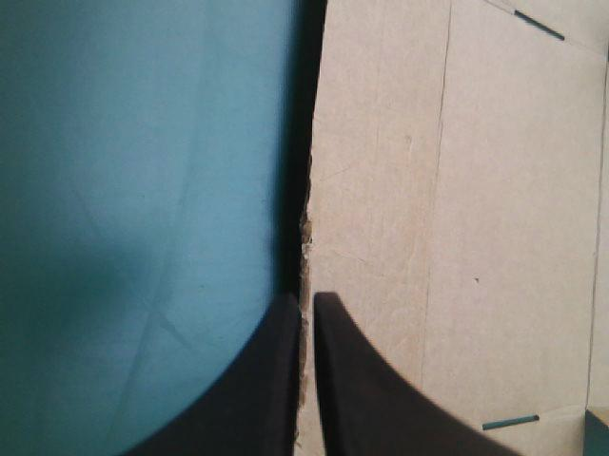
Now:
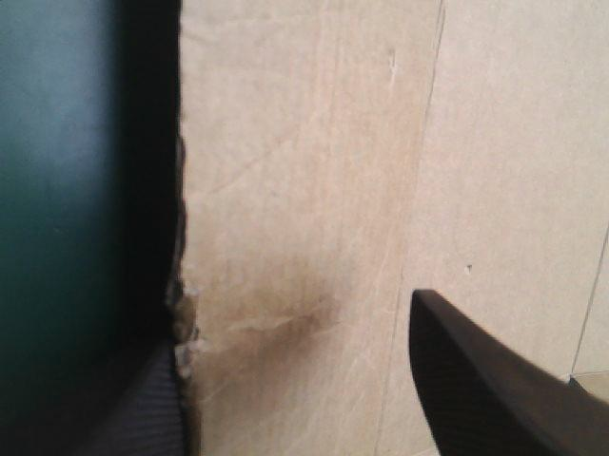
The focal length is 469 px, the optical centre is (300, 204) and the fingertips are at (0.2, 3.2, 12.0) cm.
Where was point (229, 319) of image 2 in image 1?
[325, 242]
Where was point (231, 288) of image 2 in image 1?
[326, 227]
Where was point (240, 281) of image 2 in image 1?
[330, 224]
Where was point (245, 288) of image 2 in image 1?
[332, 229]
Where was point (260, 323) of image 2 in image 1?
[339, 252]
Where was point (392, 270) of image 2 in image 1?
[420, 263]
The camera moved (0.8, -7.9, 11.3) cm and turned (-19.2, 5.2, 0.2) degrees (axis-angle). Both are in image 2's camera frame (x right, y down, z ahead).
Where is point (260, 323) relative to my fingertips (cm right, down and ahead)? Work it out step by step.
Same point in image 1: (339, 252)
Lens distortion: small
Corrected for the turn = (339, 252) rotated by (19.2, -5.2, -0.2) degrees = (296, 93)
Shift in y = 93 − 323 = -230 px
Pixels from centre = 93 − 204 = -111 px
Depth = (focal length × move down − pixels from centre × move ahead) ÷ shift = (469 × (-7.9) − (-111) × 11.3) ÷ (-230) = (-3705.1 − (-1254.3)) ÷ (-230) = -2450.8 ÷ (-230) = 10.7 cm
Right of the camera = (x − centre x) × depth ÷ focal length = (260 − 300) × 10.7 ÷ 469 = -0.9 cm
Down from the camera = (y − centre y) × depth ÷ focal length = (323 − 204) × 10.7 ÷ 469 = 2.7 cm
From the fingertips = (right, down, depth) − fingertips = (-0.9, 2.7, 10.7) − (0.2, 3.2, 12.0) = (-1.1, -0.5, -1.3) cm
Would closing now pinch that exact spot? yes
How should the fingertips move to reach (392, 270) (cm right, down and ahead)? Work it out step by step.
Same point in image 1: (420, 263)
Lens distortion: small
Corrected for the turn = (420, 263) rotated by (19.2, -5.2, -0.2) degrees = (377, 104)
Shift in y = 104 − 270 = -166 px
Pixels from centre = 104 − 204 = -100 px
Depth = (focal length × move down − pixels from centre × move ahead) ÷ shift = (469 × (-7.9) − (-100) × 11.3) ÷ (-166) = (-3705.1 − (-1130)) ÷ (-166) = -2575.1 ÷ (-166) = 15.5 cm
Right of the camera = (x − centre x) × depth ÷ focal length = (392 − 300) × 15.5 ÷ 469 = 3.0 cm
Down from the camera = (y − centre y) × depth ÷ focal length = (270 − 204) × 15.5 ÷ 469 = 2.2 cm
From the fingertips = (right, down, depth) − fingertips = (3.0, 2.2, 15.5) − (0.2, 3.2, 12.0) = (2.8, -1.0, 3.5) cm
Would closing now pinch that exact spot? no
